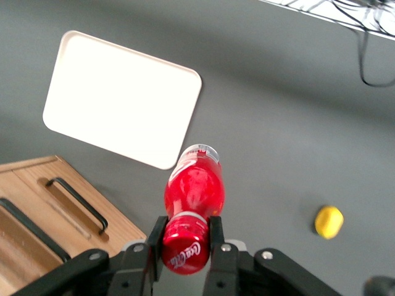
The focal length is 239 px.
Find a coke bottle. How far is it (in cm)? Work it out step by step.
Pixel: (192, 188)
Opposite edges: (165, 208), (220, 211)
Size in pixels = √((220 - 165)² + (211 - 208)²) = 55 px
Actual size ≈ 4.2 cm
Distance from the camera = focal length · actual size / size in pixels = 239 · 4.2 / 55 = 18.3 cm
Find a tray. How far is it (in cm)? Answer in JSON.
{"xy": [118, 99], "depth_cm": 62.4}
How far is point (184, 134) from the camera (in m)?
0.62
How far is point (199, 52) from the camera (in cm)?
60.3
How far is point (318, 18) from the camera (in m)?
0.58
